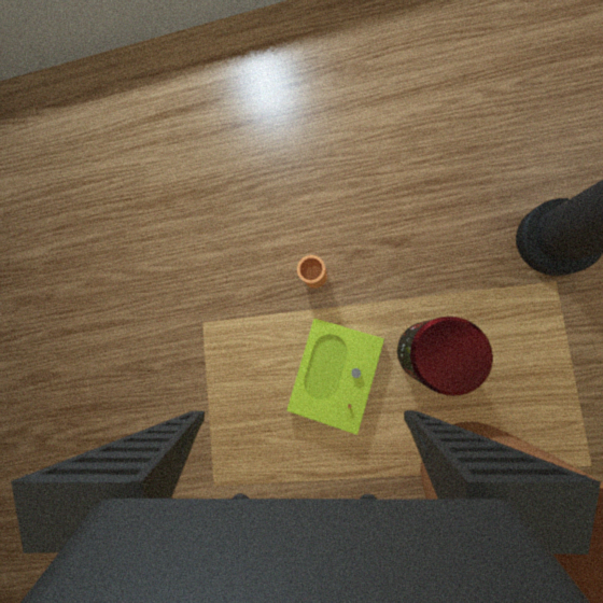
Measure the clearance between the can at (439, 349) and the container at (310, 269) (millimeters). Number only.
116
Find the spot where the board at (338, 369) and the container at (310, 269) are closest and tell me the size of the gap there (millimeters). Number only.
40
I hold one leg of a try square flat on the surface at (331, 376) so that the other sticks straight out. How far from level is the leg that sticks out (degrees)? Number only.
90
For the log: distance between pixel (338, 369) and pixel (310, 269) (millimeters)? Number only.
132
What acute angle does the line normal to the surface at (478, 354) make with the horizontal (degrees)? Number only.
90
